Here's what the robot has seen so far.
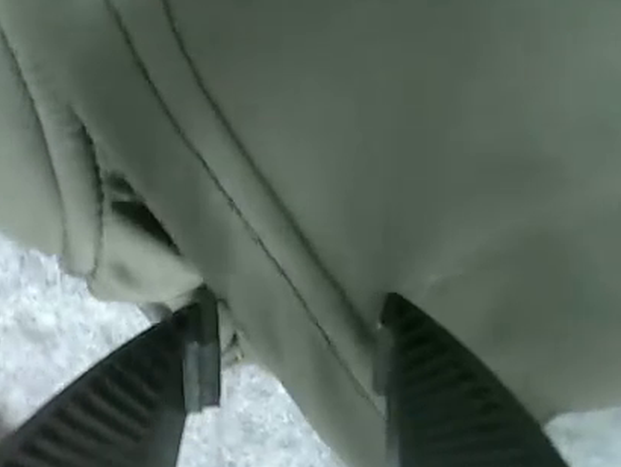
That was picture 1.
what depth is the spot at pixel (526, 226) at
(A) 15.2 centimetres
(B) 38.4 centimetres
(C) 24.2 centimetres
(A)

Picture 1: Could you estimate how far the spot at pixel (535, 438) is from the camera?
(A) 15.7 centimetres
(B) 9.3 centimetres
(B)

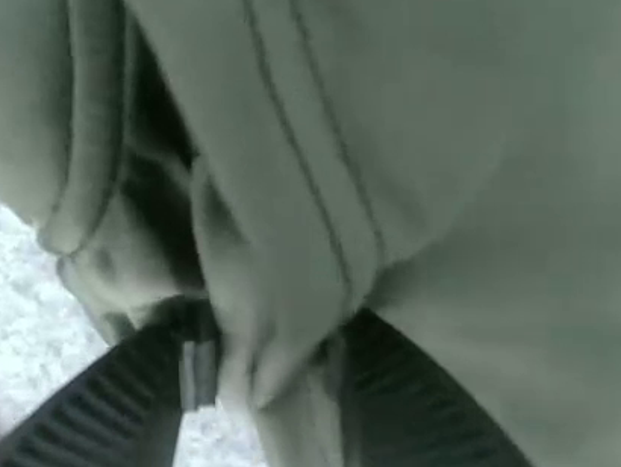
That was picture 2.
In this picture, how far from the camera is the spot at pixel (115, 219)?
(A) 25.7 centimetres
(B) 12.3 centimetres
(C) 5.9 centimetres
(B)

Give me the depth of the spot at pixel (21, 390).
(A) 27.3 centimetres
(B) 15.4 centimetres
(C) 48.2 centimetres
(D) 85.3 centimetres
(B)

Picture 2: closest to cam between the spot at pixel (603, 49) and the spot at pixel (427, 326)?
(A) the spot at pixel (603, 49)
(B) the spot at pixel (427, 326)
(A)

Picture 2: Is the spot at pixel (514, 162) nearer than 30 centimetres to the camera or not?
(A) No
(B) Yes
(B)

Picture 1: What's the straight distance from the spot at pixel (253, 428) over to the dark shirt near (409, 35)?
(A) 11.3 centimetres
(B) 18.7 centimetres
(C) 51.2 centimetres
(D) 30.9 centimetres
(A)

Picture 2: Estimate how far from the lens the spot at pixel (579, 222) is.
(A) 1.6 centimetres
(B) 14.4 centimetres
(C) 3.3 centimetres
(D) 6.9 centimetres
(B)

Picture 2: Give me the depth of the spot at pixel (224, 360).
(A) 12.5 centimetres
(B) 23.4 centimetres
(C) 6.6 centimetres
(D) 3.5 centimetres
(A)

